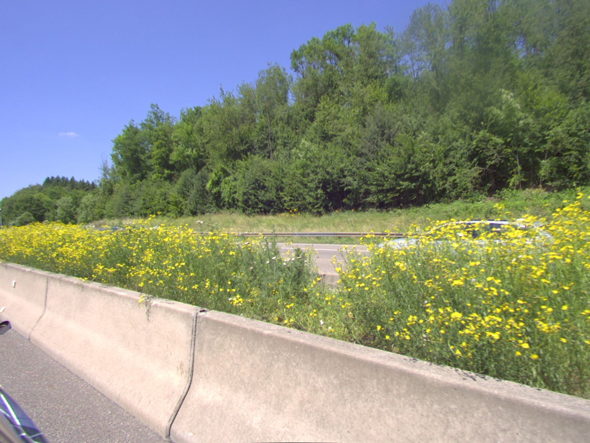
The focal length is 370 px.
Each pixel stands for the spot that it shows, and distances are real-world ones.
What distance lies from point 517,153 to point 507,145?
1.50 meters

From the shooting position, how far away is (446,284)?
835cm

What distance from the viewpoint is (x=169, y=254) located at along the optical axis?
14.4ft

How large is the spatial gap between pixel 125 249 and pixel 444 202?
27.5 meters

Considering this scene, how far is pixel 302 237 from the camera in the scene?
93.0ft

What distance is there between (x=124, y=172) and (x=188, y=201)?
28.7m

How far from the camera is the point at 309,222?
34.4 m

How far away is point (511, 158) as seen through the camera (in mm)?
26694

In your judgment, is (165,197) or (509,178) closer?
(509,178)

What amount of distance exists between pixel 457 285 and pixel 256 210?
3430 centimetres

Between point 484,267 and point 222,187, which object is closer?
point 484,267

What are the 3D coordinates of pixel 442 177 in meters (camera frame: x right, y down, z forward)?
(11.53, -3.34, 28.69)

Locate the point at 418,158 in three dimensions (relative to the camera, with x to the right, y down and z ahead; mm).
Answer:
(9565, -4765, 28405)

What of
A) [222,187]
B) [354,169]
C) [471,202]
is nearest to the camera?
[471,202]

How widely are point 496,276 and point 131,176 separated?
7187 cm

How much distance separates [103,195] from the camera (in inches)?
2965

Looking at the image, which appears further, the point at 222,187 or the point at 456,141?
the point at 222,187

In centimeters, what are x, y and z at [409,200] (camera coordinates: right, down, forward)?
(902, -162, 2905)

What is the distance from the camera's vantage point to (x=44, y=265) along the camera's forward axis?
5.13 m

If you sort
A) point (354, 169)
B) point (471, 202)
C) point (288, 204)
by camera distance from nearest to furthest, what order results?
point (471, 202) < point (354, 169) < point (288, 204)

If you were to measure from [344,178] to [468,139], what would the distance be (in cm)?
1066

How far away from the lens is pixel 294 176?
37271 mm

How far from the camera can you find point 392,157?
30.0 metres
